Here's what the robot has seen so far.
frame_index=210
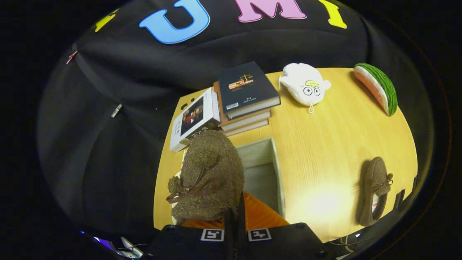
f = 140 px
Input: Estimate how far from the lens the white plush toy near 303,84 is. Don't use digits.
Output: Thirty-seven centimetres
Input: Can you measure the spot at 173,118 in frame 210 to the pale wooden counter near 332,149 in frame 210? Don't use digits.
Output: Seventy-three centimetres
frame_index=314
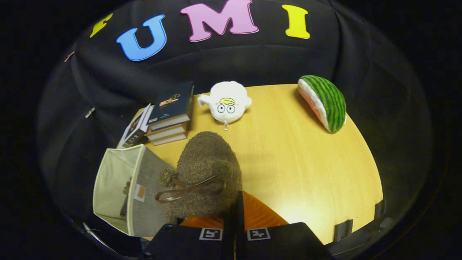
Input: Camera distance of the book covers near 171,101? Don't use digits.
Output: Fifty centimetres
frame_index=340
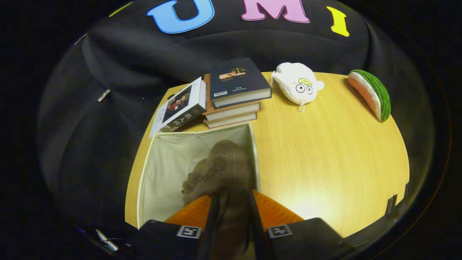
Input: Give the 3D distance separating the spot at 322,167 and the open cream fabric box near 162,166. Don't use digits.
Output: Thirty-eight centimetres
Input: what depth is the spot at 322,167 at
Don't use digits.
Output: Twenty-nine centimetres
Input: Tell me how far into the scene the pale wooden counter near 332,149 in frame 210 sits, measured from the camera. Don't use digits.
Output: Thirty-two centimetres
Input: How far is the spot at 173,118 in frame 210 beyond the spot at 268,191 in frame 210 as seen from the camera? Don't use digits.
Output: Thirty-nine centimetres
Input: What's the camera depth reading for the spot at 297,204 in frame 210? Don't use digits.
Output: Twenty-seven centimetres
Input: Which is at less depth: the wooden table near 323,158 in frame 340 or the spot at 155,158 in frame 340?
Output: The spot at 155,158 in frame 340
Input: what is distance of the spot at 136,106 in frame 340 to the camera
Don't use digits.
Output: Seventy-six centimetres
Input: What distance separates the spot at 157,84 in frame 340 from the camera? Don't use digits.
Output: Seventy centimetres
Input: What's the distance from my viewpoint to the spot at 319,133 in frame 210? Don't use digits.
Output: Thirty-six centimetres
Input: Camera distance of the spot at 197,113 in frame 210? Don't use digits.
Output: Forty-seven centimetres
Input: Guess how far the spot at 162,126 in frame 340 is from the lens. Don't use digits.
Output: Forty-two centimetres
